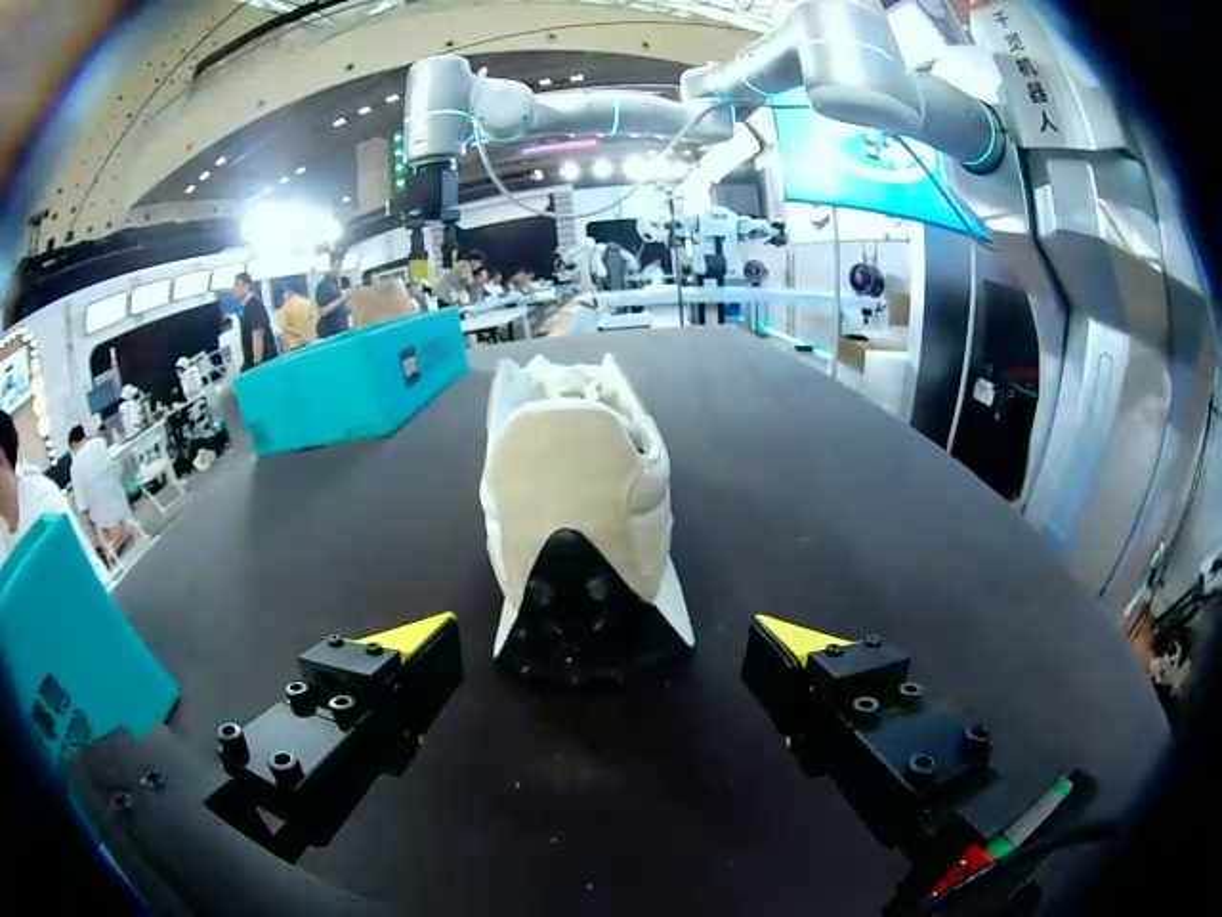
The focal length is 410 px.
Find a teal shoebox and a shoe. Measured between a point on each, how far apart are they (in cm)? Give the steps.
Teal shoebox: pixel (358, 383), depth ≈ 44.2 cm
Shoe: pixel (575, 488), depth ≈ 13.4 cm
Offset in the image plane ≈ 33.1 cm
Depth offset = 44.2 − 13.4 = 30.8 cm
Straight-line distance = √(offset in the image plane² + depth offset²) = √(33.1² + 30.8²) = 45.2 cm
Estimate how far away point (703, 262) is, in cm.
284.0
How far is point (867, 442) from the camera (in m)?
0.350
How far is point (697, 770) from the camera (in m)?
0.121
